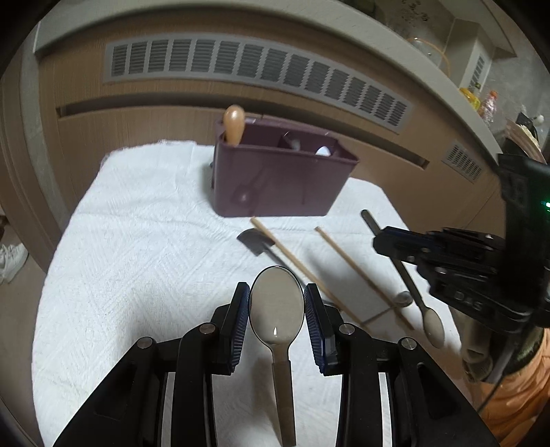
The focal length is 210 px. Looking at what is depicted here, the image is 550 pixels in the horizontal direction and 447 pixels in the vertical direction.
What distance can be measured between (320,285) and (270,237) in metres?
0.089

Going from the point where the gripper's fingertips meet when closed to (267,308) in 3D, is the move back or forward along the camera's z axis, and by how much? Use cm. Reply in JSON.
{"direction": "back", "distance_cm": 2.2}

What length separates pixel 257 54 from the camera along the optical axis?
24.1 centimetres

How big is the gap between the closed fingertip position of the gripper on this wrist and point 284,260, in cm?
12.6

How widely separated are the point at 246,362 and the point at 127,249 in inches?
7.06

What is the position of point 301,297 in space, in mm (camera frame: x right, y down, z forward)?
(15, 36, 113)

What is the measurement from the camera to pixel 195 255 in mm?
226

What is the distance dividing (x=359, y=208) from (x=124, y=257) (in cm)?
38.7

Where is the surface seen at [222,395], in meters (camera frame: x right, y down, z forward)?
(-0.046, 0.140, 0.138)

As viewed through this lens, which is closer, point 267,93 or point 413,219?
point 267,93

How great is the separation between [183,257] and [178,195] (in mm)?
107

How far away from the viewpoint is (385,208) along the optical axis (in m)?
0.416

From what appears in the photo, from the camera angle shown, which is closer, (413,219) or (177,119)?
(177,119)

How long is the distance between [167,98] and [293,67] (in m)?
0.219

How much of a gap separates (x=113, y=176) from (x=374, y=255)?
0.446 m

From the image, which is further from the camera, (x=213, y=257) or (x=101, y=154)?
(x=101, y=154)

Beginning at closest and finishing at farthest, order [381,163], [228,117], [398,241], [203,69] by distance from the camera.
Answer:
[398,241], [228,117], [203,69], [381,163]

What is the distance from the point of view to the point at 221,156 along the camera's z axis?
211 mm

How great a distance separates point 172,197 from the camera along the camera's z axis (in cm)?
27.2

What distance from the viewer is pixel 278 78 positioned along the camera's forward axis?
27.8 cm

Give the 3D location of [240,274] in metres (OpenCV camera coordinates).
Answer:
(-0.039, 0.045, 0.227)

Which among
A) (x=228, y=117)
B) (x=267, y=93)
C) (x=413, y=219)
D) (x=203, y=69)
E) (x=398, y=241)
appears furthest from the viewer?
(x=413, y=219)

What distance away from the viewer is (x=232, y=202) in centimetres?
25.8

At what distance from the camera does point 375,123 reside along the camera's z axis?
0.356m

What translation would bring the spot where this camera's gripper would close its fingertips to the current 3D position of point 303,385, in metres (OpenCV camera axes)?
(0.027, 0.111, 0.031)

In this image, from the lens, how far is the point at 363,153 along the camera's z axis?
16.02 inches

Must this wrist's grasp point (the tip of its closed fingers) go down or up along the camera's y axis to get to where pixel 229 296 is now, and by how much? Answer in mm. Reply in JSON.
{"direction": "down", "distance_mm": 31}
